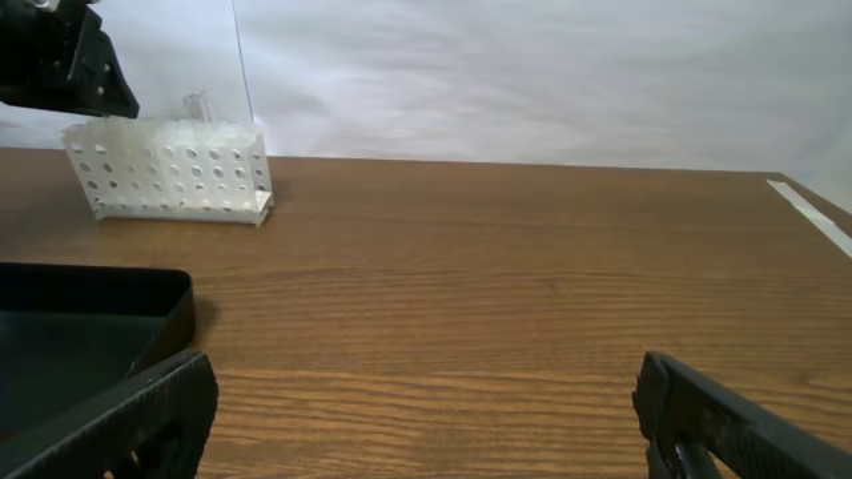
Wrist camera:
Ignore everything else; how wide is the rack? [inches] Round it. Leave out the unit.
4

